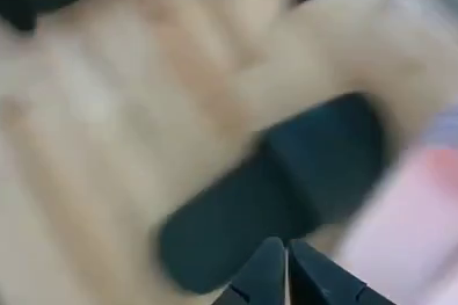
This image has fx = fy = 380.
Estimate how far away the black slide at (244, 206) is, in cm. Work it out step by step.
Real size ≈ 23.7 cm
Edges: (160, 252), (384, 132)
Size in pixels = √((384 − 160)² + (252 − 132)²) = 254 px
Depth = focal length × real size / size in pixels = 380 × 23.7 / 254 = 35.5 cm
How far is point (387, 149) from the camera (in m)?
0.361
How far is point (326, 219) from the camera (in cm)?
33.8
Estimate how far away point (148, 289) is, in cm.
31.9
